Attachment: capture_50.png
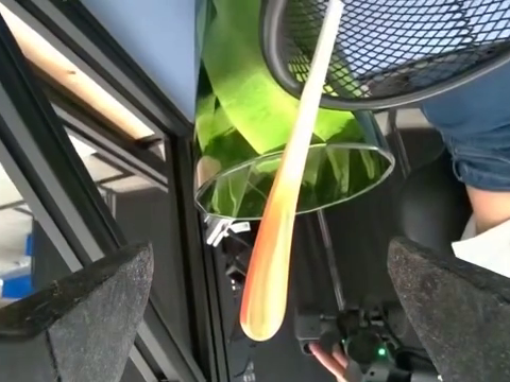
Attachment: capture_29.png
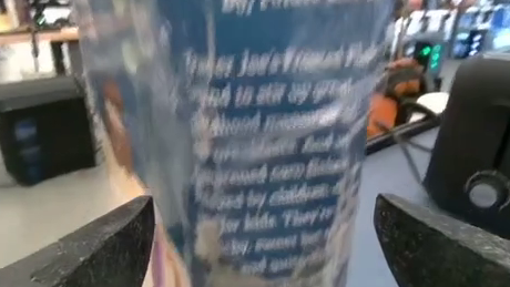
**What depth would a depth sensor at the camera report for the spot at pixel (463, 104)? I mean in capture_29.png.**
Along the camera's viewing axis, the spot at pixel (463, 104) is 37.2 centimeters out.

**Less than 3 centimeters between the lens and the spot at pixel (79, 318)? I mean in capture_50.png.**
No.

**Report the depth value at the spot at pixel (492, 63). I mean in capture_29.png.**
The distance between the lens and the spot at pixel (492, 63) is 35.4 centimeters.

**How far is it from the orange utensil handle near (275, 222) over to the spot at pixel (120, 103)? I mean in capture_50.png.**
The actual distance between the orange utensil handle near (275, 222) and the spot at pixel (120, 103) is close to 17.1 centimeters.

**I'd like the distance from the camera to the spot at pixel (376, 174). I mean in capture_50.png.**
The spot at pixel (376, 174) lies at roughly 16.3 centimeters from the camera.

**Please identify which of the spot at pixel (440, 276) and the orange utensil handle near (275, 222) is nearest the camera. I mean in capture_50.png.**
In the comparison between the spot at pixel (440, 276) and the orange utensil handle near (275, 222), the closer to the camera is the spot at pixel (440, 276).

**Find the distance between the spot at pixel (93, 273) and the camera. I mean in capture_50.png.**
The camera is separated from the spot at pixel (93, 273) by 7.5 centimeters.

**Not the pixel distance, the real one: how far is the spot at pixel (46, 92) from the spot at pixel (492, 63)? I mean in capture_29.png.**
The real-world distance between the spot at pixel (46, 92) and the spot at pixel (492, 63) is approximately 204.8 centimeters.

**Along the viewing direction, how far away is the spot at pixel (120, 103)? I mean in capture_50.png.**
The spot at pixel (120, 103) has a depth from the camera of 23.5 centimeters.

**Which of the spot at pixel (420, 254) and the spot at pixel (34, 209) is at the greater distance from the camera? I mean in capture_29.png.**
When the spot at pixel (420, 254) and the spot at pixel (34, 209) are compared by camera distance, the farther is the spot at pixel (34, 209).

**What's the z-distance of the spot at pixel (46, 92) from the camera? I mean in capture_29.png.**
The distance between the lens and the spot at pixel (46, 92) is 187.7 centimeters.

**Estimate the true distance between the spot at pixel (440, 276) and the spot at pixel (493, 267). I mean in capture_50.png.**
The segment joining the spot at pixel (440, 276) and the spot at pixel (493, 267) has a length of 51.5 centimeters.

